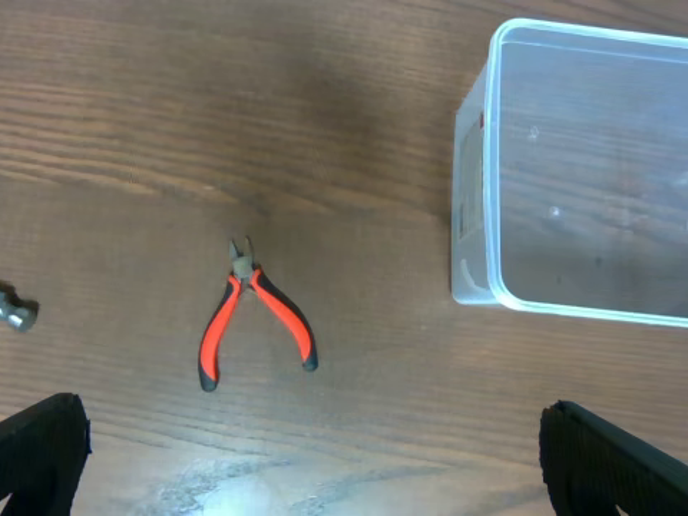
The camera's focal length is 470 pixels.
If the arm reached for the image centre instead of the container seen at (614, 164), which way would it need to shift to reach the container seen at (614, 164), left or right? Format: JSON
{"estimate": "right"}

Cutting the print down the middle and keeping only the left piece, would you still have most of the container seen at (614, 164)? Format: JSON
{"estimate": "no"}

